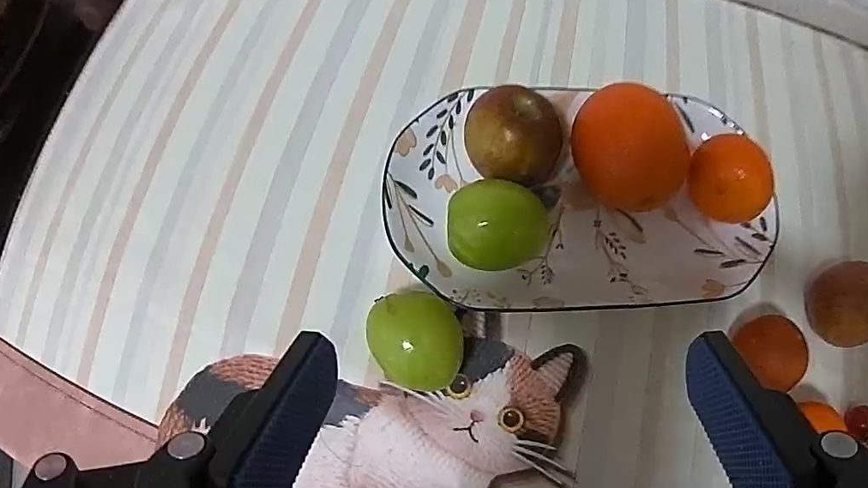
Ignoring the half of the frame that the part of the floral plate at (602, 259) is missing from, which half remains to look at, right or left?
right
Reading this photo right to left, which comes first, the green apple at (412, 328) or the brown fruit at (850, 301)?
the brown fruit
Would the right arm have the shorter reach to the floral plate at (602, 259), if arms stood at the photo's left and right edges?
yes
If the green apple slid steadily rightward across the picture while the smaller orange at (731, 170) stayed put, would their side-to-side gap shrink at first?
yes
